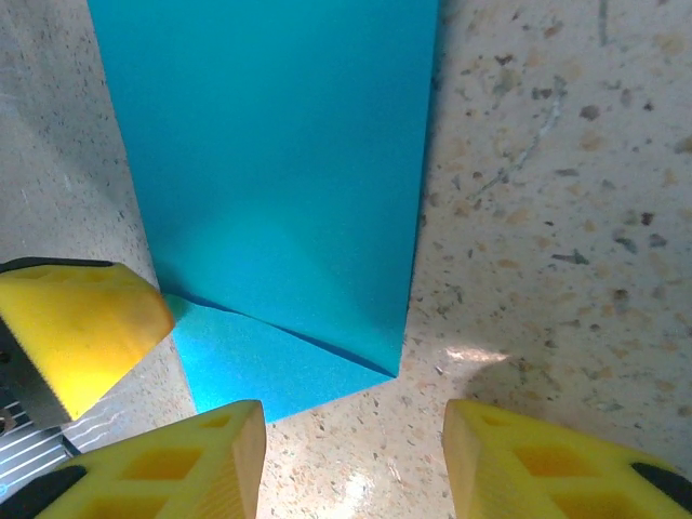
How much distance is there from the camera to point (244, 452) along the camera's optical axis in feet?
0.259

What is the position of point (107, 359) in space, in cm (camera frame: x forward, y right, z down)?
(14.2, -8.1, 3.2)

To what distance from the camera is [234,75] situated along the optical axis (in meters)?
0.108

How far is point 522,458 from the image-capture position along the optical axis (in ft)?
0.235

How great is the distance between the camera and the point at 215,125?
12.0cm

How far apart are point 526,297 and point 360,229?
39mm

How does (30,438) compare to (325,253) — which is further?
(30,438)

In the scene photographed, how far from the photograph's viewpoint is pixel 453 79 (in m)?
0.074

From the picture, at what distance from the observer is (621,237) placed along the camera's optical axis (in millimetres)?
64

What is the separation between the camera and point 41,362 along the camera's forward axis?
0.144 m

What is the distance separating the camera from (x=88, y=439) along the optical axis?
0.474 m

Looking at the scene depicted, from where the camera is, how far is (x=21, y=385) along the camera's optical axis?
0.150m

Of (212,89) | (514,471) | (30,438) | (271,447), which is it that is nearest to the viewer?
(514,471)

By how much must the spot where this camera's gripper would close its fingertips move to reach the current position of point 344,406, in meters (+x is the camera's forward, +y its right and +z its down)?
(0.031, -0.002, 0.007)

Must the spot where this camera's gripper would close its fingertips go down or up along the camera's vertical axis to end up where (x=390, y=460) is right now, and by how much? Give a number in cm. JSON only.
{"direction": "down", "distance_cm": 2.0}

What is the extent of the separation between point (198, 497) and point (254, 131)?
8.5 centimetres

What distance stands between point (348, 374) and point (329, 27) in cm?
8.5

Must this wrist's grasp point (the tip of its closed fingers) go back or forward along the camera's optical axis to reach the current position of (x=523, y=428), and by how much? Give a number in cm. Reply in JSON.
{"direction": "back", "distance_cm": 1.8}

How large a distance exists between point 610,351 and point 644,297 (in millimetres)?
11

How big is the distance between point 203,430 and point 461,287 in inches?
2.21

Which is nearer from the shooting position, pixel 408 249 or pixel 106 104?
pixel 408 249

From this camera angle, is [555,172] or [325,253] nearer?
[555,172]

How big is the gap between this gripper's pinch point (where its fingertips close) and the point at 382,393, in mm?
20

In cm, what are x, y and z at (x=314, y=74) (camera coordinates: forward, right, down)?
(9.1, -0.7, -4.1)

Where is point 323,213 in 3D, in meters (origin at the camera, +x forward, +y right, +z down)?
(0.104, -0.006, -0.012)

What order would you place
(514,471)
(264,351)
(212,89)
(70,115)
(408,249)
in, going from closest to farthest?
(514,471), (408,249), (212,89), (264,351), (70,115)

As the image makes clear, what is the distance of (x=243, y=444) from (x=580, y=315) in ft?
0.210
